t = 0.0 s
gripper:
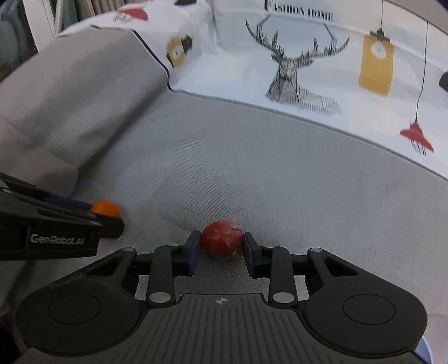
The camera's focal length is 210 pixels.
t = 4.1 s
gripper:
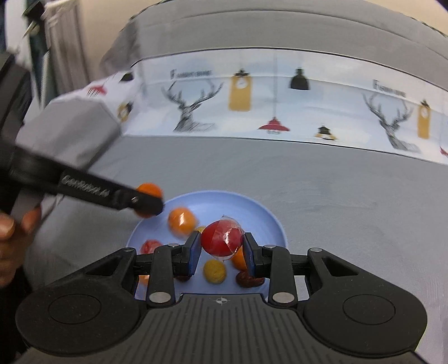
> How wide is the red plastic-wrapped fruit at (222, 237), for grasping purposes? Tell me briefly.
About 2.7 cm, judging by the image.
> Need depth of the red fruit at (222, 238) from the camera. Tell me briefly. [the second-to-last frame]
It's about 13.6 cm away.
